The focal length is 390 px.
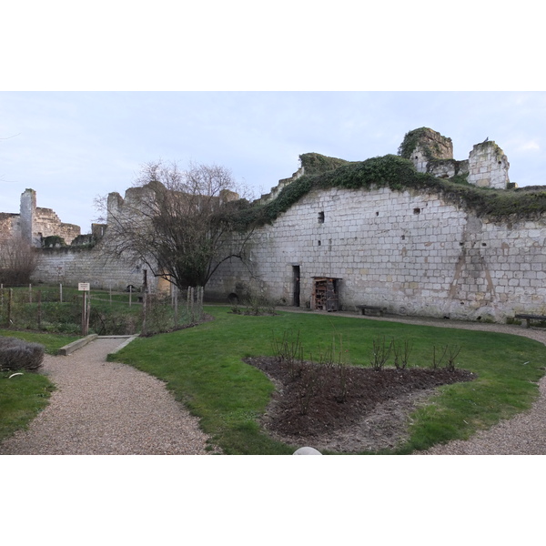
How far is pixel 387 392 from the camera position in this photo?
5.77m

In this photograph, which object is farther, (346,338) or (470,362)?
(346,338)

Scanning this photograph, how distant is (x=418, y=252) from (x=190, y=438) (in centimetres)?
1244

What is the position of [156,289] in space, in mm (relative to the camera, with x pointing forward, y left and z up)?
(24547, 7387, -1072)

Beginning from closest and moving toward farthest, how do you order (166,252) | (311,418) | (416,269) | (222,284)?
(311,418) < (416,269) < (166,252) < (222,284)

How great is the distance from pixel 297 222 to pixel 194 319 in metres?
7.76

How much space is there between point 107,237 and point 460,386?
1923 cm

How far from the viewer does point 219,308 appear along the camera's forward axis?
18031 mm

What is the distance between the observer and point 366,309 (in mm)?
15789

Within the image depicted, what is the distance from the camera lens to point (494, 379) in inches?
256

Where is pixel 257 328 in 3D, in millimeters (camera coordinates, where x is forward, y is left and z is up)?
(11297, 440, -1640)

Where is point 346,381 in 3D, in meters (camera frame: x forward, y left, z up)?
(5.96, -1.13, -1.68)

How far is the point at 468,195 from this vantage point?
1344 cm

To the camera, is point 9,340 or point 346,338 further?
point 346,338

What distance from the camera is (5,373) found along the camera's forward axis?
658 cm

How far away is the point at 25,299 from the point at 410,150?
58.8ft

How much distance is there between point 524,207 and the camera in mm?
12195

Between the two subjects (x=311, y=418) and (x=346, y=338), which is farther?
(x=346, y=338)

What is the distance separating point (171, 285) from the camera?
23.9 meters

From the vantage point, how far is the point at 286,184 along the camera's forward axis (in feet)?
65.7

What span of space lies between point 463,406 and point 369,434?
1.75 metres

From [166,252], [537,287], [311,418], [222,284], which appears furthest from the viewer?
[222,284]

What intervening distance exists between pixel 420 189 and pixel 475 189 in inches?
75.5
